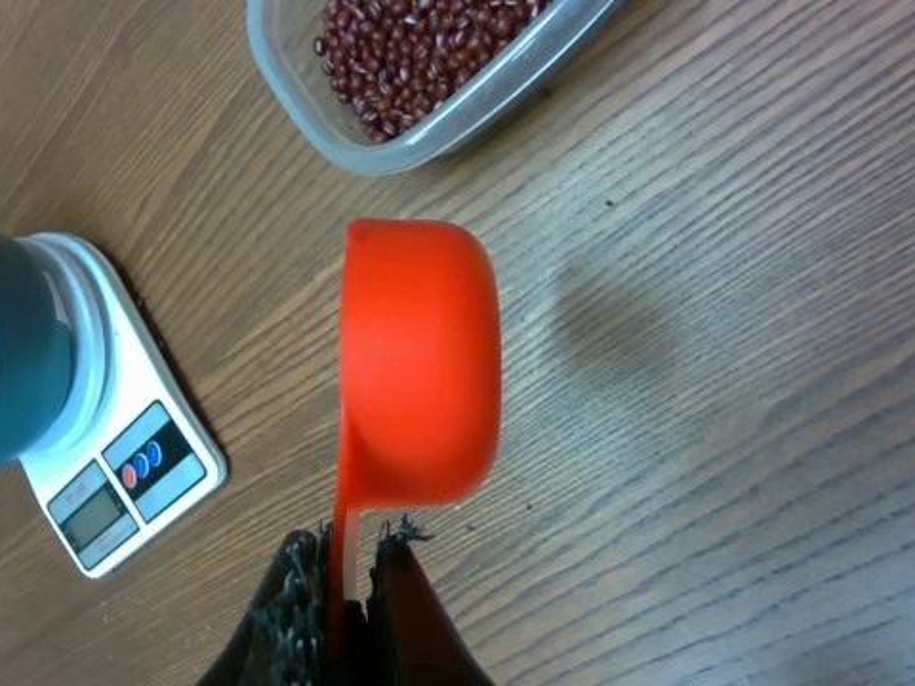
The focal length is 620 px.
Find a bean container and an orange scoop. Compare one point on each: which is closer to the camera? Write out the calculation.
Bean container: at (336, 126), depth ≈ 25.4 cm
Orange scoop: at (420, 298), depth ≈ 9.4 cm
Comparison: 9.4 < 25.4
Closer to the camera: orange scoop
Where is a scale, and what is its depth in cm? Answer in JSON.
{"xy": [124, 465], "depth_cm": 38.7}
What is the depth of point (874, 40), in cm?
21.8
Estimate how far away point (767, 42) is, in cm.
23.3
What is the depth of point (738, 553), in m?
0.246
